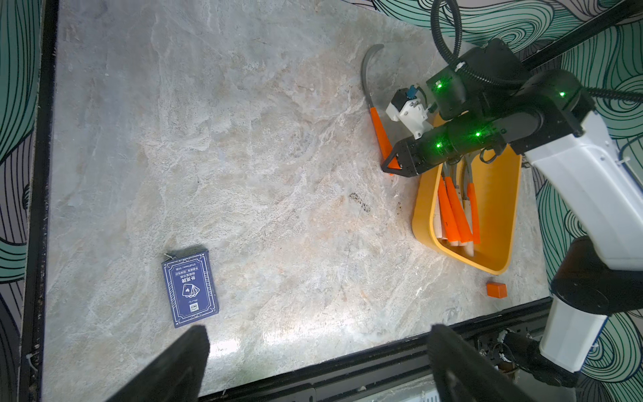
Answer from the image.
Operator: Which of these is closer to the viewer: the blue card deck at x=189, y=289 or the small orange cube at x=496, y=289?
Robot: The blue card deck, I think.
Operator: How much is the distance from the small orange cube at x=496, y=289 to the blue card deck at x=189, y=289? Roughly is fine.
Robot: It's about 27 inches.
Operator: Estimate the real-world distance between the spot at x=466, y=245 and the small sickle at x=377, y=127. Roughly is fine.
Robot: Best guess: 13 inches.
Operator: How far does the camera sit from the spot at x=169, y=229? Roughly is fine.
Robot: 14 inches, roughly.
